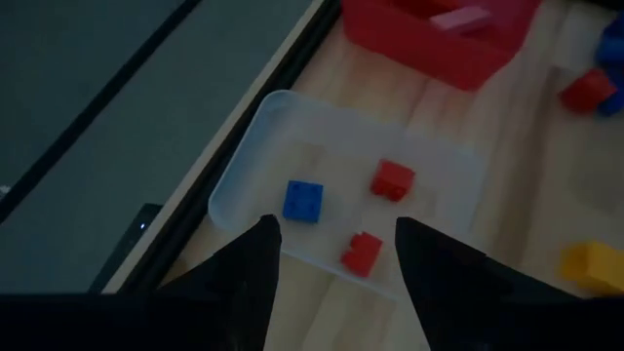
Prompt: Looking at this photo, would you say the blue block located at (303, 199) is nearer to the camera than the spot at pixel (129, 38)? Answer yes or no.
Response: Yes

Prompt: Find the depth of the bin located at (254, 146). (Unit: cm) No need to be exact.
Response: 27cm

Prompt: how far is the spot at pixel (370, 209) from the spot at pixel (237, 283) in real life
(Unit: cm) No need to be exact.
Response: 24cm

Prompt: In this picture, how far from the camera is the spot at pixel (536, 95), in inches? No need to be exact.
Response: 13in

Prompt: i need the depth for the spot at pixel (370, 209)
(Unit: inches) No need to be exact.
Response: 12in

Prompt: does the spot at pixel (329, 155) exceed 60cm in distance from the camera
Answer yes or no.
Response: No

